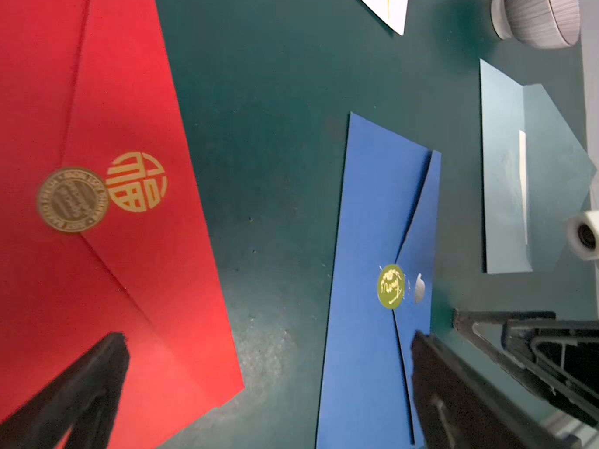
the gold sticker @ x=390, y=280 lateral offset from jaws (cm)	9 right
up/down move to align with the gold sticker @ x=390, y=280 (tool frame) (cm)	7 down
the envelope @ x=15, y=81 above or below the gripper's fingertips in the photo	above
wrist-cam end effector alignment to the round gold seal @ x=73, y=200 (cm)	8 left and 3 up
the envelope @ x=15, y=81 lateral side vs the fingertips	left
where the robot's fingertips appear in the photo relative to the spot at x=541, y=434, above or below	above
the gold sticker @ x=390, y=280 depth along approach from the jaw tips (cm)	11
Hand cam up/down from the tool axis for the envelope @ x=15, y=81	up
